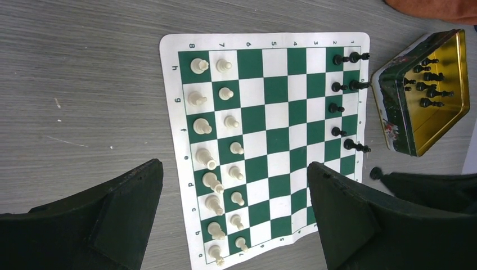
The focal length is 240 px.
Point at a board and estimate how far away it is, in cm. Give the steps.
Pixel: (283, 72)
Opposite edges: (264, 33), (266, 250)
Apparent size = sqrt((266 - 264)^2 + (250 - 33)^2) = 217 px
Actual size: about 33.1 cm
Distance = focal length * actual size / apparent size = 240 * 33.1 / 217 = 36.6 cm
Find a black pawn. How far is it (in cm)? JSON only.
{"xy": [337, 131], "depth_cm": 40.2}
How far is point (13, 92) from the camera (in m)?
0.227
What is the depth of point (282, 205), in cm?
39.1
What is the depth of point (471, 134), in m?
0.605
